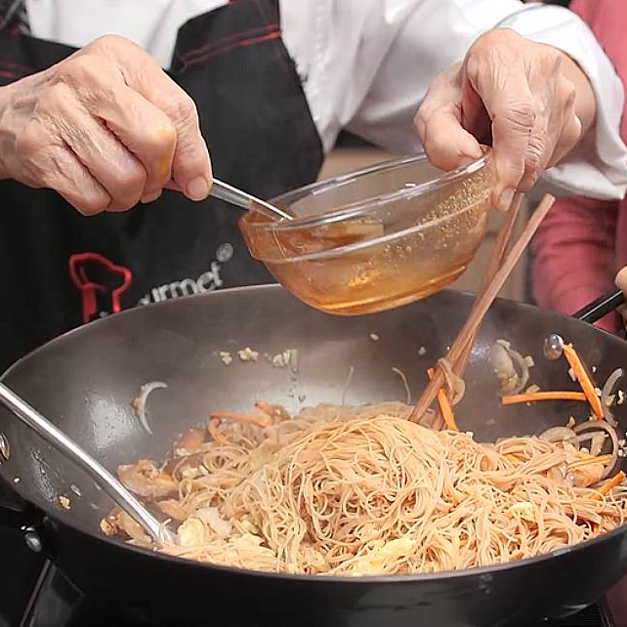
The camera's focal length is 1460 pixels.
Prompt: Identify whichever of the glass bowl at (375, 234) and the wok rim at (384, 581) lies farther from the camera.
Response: glass bowl

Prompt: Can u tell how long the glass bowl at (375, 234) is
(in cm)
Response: 12.9

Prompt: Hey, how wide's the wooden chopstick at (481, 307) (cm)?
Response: 0.9

